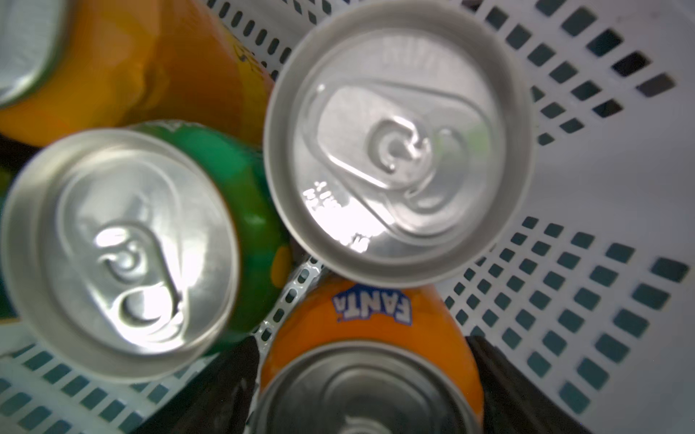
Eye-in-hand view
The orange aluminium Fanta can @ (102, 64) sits 4 inches from the gripper's fingertips.
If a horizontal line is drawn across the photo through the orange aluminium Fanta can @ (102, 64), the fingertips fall below it.
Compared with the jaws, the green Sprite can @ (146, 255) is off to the left.
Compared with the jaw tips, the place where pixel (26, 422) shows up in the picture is lower.
